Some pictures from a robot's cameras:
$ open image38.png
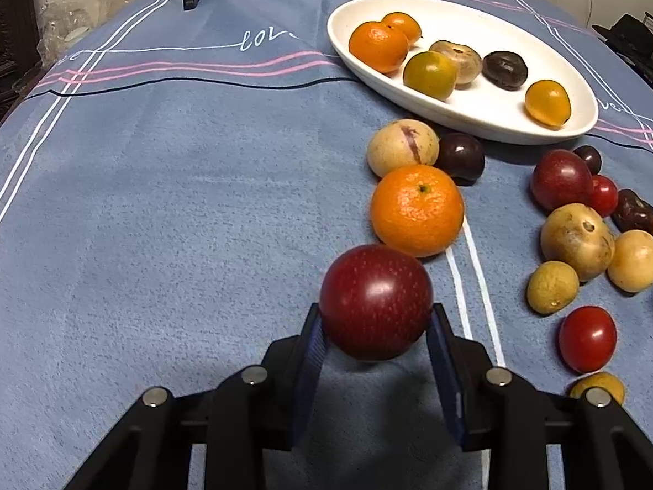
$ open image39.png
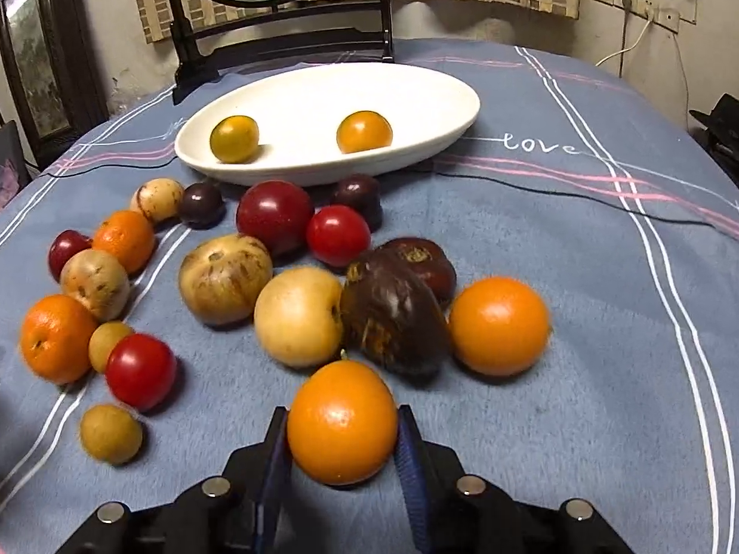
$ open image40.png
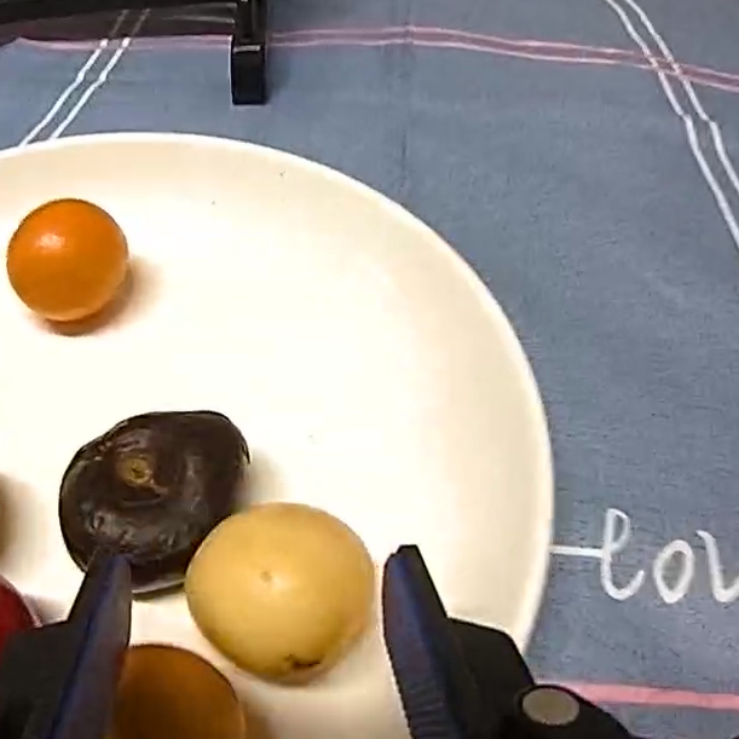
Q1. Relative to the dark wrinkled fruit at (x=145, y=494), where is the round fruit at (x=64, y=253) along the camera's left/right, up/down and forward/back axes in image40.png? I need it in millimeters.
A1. 32 millimetres to the left, 63 millimetres up and 49 millimetres forward

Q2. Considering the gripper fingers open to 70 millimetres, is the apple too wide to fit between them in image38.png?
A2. nope

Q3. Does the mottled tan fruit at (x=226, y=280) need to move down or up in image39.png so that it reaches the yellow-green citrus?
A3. up

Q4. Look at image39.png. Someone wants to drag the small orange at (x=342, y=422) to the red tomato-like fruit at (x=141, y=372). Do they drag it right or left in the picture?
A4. left

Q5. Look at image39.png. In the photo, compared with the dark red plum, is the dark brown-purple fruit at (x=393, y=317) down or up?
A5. down

